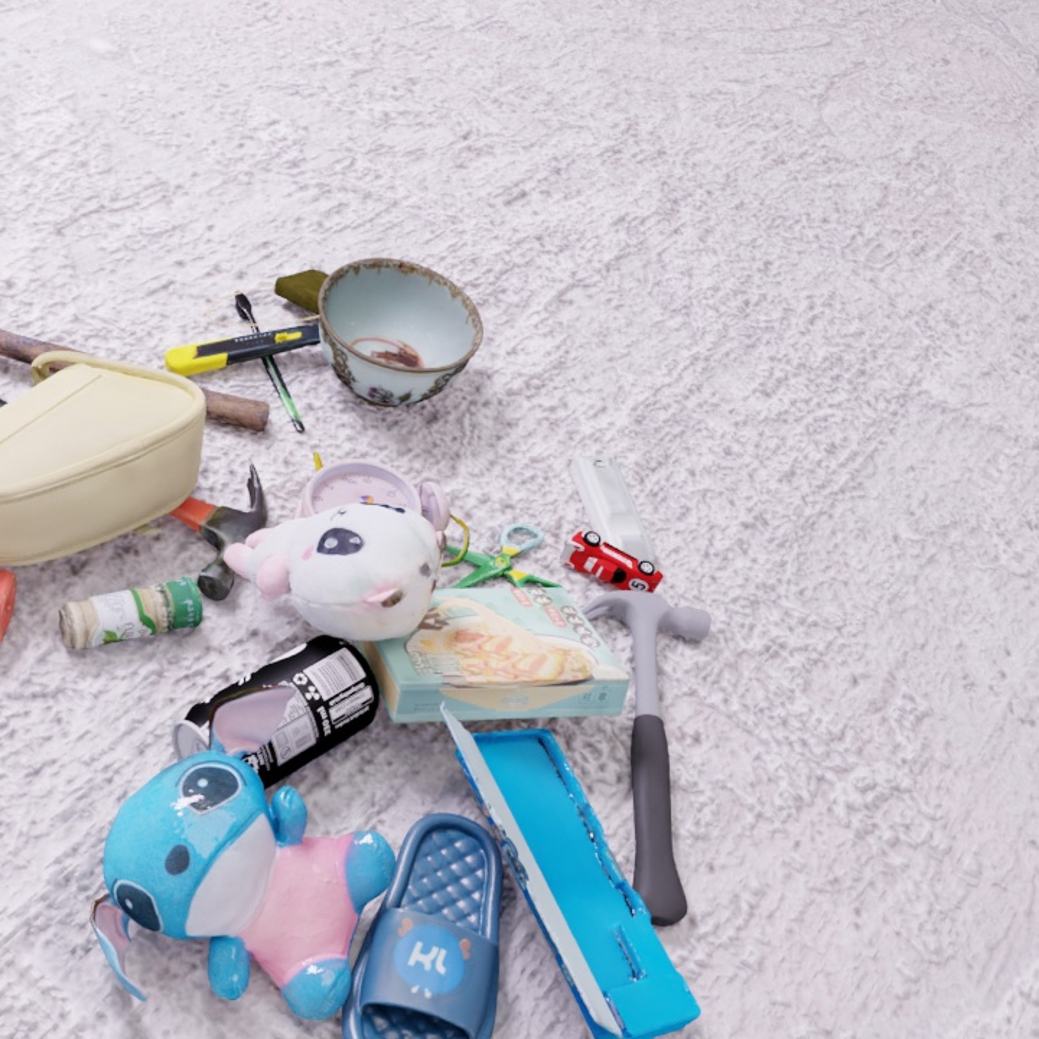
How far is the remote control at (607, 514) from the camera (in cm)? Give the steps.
Opposite edges: (590, 455), (633, 557)
Physical size parallel to the image plane: about 10.5 cm
Apparent size = sqrt((633 - 590)^2 + (557 - 455)^2) = 111 px
Focal length: about 1320 px
Depth = focal length * physical size / apparent size = 1320 * 10.5 / 111 = 124.9 cm
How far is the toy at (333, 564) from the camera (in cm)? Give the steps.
Opposite edges: (223, 554), (441, 565)
Physical size parallel to the image plane: about 17.0 cm
Apparent size = sqrt((441 - 223)^2 + (565 - 554)^2) = 218 px
Depth = focal length * physical size / apparent size = 1320 * 17.0 / 218 = 102.9 cm
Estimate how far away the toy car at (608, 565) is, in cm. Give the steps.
Opposite edges: (571, 541), (658, 585)
Physical size parallel to the image plane: about 8.9 cm
Apparent size = sqrt((658 - 571)^2 + (585 - 541)^2) = 97 px
Depth = focal length * physical size / apparent size = 1320 * 8.9 / 97 = 121.1 cm
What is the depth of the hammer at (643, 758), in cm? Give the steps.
Opposite edges: (620, 591), (679, 921)
Physical size parallel to the image plane: about 27.6 cm
Apparent size = sqrt((679 - 620)^2 + (921 - 591)^2) = 335 px
Depth = focal length * physical size / apparent size = 1320 * 27.6 / 335 = 108.8 cm
